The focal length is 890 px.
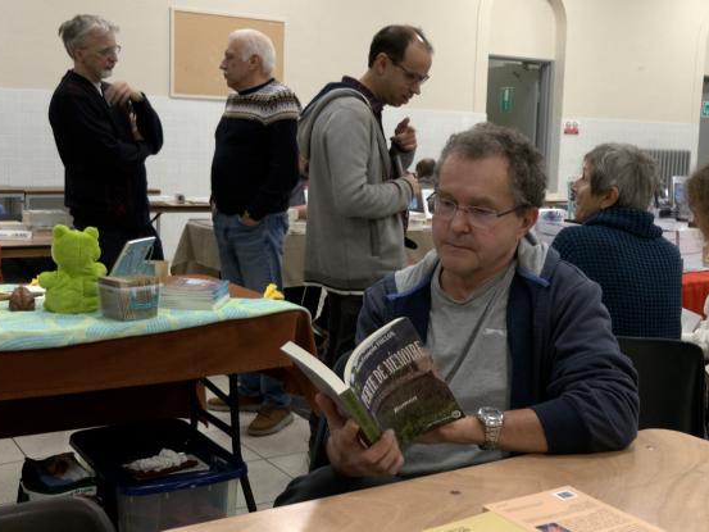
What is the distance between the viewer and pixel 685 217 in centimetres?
666

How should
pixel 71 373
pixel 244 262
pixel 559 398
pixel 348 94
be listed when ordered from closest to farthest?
pixel 559 398, pixel 71 373, pixel 348 94, pixel 244 262

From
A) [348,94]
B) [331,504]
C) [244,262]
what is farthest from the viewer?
[244,262]

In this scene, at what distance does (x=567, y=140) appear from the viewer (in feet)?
33.4

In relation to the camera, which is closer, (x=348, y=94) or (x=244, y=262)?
(x=348, y=94)

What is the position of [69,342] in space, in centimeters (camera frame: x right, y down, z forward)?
(-72, 19, 223)

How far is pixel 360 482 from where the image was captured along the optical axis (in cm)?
158

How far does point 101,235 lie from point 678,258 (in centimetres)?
231

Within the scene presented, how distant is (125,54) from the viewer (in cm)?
746

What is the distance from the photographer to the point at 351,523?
125 centimetres

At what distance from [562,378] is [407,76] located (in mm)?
1776

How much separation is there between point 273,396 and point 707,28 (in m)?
9.38

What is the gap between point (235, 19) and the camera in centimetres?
795

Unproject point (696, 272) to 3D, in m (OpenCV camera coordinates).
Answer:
(1.58, 0.03, 4.11)

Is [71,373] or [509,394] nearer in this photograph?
[509,394]

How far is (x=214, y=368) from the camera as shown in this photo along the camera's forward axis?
2506 mm

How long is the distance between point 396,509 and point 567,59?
31.0ft

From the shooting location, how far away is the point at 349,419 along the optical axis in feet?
4.65

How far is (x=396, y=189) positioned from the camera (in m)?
3.17

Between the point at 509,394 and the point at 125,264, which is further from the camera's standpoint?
the point at 125,264

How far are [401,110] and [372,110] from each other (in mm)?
5973

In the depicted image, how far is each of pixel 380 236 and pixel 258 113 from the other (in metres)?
0.87

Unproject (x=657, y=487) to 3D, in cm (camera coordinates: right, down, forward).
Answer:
(48, 35, 140)
